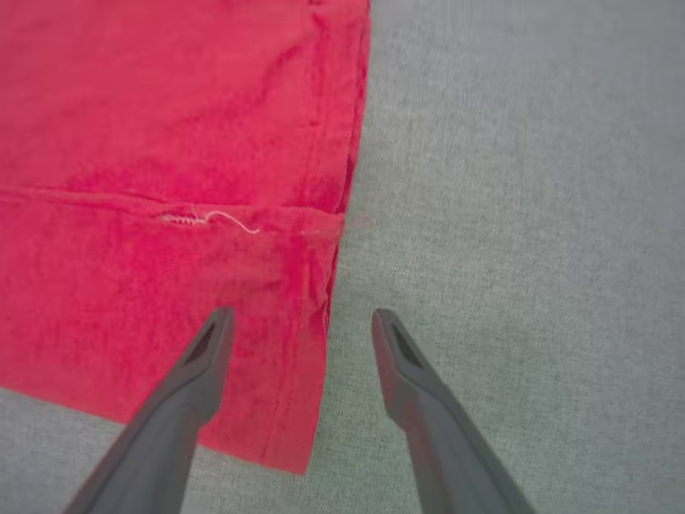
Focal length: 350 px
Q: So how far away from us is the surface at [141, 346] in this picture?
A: 13 cm.
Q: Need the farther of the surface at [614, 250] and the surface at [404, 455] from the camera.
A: The surface at [614, 250].
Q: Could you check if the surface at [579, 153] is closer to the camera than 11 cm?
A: No.
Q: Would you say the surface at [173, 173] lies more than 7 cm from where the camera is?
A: Yes.
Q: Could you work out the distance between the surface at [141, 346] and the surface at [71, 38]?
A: 15 cm.
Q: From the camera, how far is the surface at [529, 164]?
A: 18 cm.
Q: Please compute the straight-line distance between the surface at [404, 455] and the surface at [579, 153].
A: 17 cm.
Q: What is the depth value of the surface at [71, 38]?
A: 15 cm.
